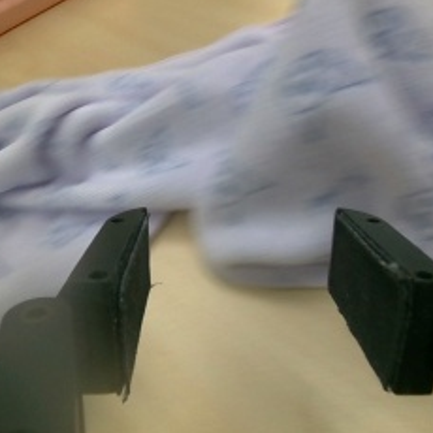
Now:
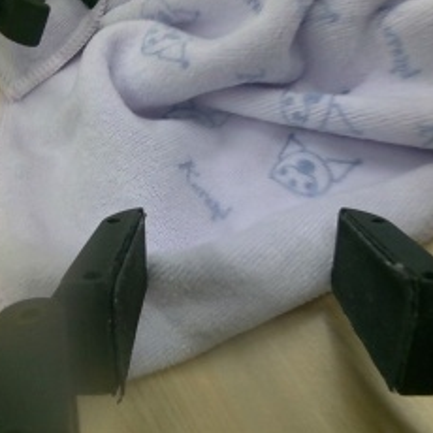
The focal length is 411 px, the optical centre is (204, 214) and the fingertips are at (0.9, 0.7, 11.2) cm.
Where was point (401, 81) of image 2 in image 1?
[106, 172]
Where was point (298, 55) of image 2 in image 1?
[46, 165]
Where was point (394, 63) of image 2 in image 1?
[102, 163]
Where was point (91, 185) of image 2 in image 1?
out of view
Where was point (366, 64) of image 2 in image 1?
[88, 166]
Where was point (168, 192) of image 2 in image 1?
out of view
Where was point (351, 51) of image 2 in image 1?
[76, 161]
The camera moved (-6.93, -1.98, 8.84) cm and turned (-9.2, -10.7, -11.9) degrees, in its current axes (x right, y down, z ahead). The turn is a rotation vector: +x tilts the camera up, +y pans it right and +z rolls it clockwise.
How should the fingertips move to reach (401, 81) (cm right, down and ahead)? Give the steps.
Same point in image 1: (106, 172)
Lens distortion: small
Without the rotation = (106, 172) rotated by (9.2, 10.7, 11.9) degrees = (200, 94)
Parallax in x = 200 − 401 = -201 px
Pixels from centre = 200 − 204 = -4 px
Depth = (focal length × move right − pixels from centre × move ahead) ÷ parallax = (411 × (-6.93) − (-4) × 8.84) ÷ (-201) = (-2848.23 − (-35.36)) ÷ (-201) = -2812.87 ÷ (-201) = 14.0 cm
Right of the camera = (x − centre x) × depth ÷ focal length = (401 − 204) × 14.0 ÷ 411 = 6.7 cm
Down from the camera = (y − centre y) × depth ÷ focal length = (81 − 214) × 14.0 ÷ 411 = -4.5 cm
Offset = (right, down, depth) − fingertips = (6.7, -4.5, 14.0) − (0.9, 0.7, 11.2) = (5.8, -5.2, 2.8) cm
Is that point where the fingertips would close? no
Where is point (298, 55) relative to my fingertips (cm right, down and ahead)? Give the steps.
Same point in image 1: (46, 165)
Lens distortion: small
Without the rotation = (46, 165) rotated by (9.2, 10.7, 11.9) degrees = (144, 77)
Parallax in x = 144 − 298 = -154 px
Pixels from centre = 144 − 204 = -60 px
Depth = (focal length × move right − pixels from centre × move ahead) ÷ parallax = (411 × (-6.93) − (-60) × 8.84) ÷ (-154) = (-2848.23 − (-530.4)) ÷ (-154) = -2317.83 ÷ (-154) = 15.1 cm
Right of the camera = (x − centre x) × depth ÷ focal length = (298 − 204) × 15.1 ÷ 411 = 3.5 cm
Down from the camera = (y − centre y) × depth ÷ focal length = (55 − 214) × 15.1 ÷ 411 = -5.8 cm
Offset = (right, down, depth) − fingertips = (3.5, -5.8, 15.1) − (0.9, 0.7, 11.2) = (2.6, -6.5, 3.9) cm
Is that point where the fingertips would close? no
